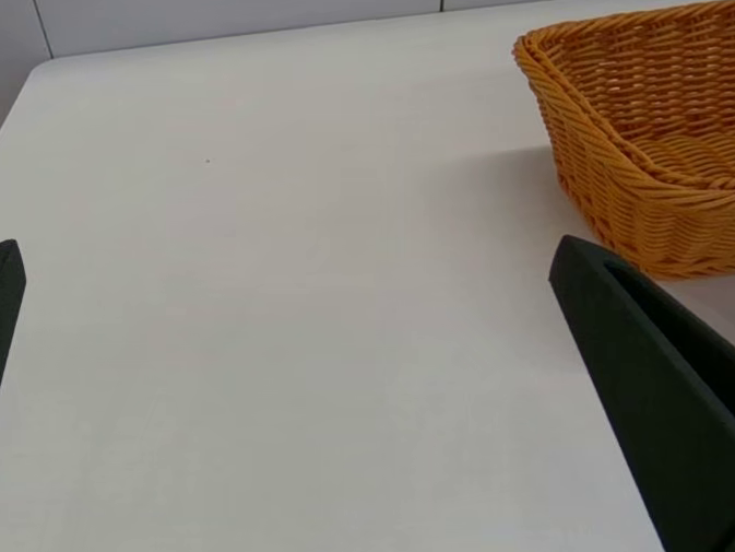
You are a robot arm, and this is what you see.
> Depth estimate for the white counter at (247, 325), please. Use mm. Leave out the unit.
397
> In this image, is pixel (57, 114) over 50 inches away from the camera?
no
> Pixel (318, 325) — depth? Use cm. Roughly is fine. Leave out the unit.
40
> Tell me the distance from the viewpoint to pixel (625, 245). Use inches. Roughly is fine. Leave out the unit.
16
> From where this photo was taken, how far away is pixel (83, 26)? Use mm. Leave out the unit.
629
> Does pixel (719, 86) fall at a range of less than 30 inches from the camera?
yes
